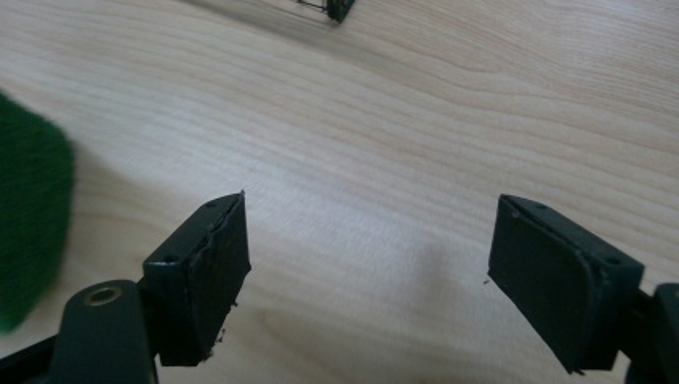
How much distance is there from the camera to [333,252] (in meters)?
0.128

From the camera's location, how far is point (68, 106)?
0.146 m

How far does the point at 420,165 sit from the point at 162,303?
10.4cm

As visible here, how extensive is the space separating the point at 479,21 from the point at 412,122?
2.50 inches

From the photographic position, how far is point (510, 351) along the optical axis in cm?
11.8

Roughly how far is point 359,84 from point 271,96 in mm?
38

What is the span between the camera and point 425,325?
0.121m

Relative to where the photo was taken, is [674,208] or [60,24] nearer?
[674,208]

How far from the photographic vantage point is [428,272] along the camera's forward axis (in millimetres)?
126

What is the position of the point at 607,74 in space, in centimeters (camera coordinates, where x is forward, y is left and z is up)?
(15.3, -11.9, 5.3)

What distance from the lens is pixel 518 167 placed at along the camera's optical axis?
139mm

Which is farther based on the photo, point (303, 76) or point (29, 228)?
point (303, 76)

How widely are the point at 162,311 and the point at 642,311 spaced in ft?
0.293

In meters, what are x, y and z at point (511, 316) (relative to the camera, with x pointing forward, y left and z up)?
(0.122, -0.061, -0.043)

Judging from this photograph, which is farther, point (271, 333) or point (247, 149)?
point (247, 149)

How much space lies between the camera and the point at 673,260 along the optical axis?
128 mm

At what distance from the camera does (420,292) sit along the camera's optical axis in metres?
0.124

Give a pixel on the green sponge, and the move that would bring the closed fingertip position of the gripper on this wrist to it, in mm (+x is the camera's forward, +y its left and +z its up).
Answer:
(28, 232), offset (3, 112, -5)
